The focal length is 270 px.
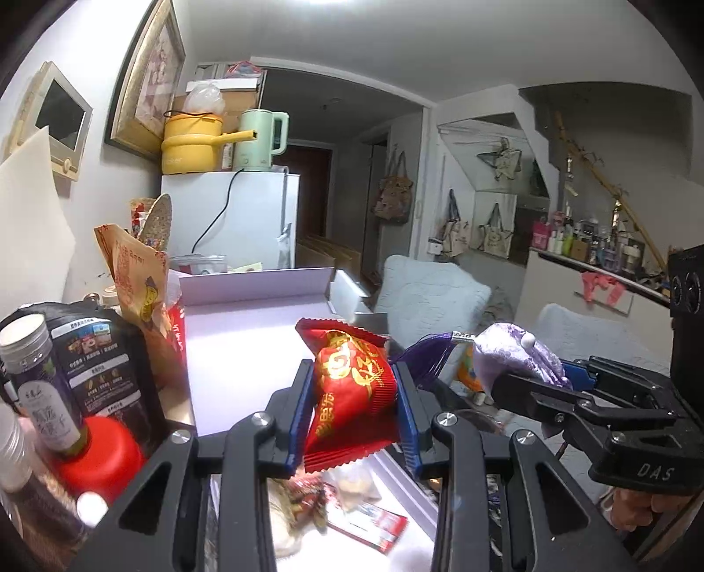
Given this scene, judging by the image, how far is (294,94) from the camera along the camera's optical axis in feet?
5.724

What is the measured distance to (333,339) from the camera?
0.117 m

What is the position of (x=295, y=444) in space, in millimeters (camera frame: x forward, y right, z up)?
(72, -17, -45)

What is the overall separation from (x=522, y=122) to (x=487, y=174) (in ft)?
3.233

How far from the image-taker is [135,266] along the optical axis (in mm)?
226

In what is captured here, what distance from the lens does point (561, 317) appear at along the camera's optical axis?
529mm

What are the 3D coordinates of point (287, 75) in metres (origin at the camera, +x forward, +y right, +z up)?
(1.358, -0.439, 1.539)

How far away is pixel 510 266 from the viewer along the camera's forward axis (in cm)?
196.0

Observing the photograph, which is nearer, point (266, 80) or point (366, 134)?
point (266, 80)

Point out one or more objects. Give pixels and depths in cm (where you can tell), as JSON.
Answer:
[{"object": "pouch", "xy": [519, 357], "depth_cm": 10.6}, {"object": "red snack packet", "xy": [352, 387], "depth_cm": 9.6}, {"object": "white box", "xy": [246, 334], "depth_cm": 35.6}, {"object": "red-capped bottle", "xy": [97, 457]}, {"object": "white fridge", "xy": [246, 219], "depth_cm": 87.8}]

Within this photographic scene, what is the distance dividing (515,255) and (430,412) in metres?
2.783

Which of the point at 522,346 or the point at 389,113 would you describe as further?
the point at 389,113

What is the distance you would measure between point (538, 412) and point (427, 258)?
208.5 centimetres

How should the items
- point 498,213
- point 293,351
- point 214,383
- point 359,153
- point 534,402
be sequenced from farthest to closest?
point 359,153 → point 498,213 → point 293,351 → point 214,383 → point 534,402

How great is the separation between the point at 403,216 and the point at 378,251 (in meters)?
0.600

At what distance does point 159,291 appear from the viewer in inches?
9.22

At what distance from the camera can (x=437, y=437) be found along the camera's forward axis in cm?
7.4

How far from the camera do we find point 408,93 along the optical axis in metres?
1.545
